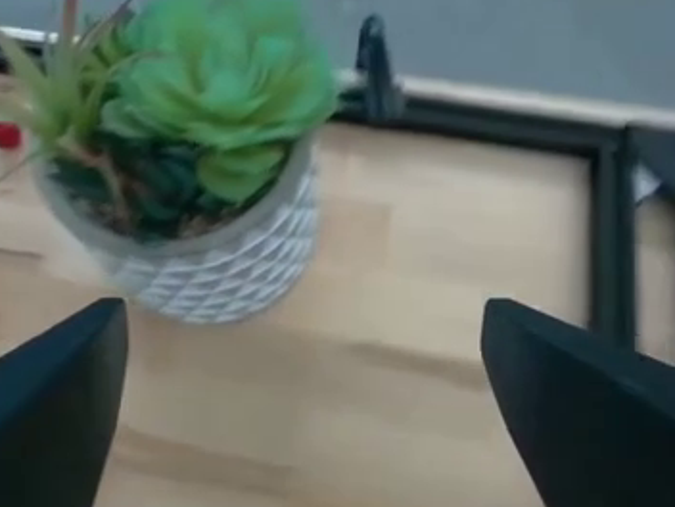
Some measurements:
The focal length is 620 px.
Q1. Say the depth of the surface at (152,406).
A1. It's about 34.6 cm away.

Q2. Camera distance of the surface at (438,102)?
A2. 40.5 cm or so.

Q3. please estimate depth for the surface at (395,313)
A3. Depth: 37.2 cm.

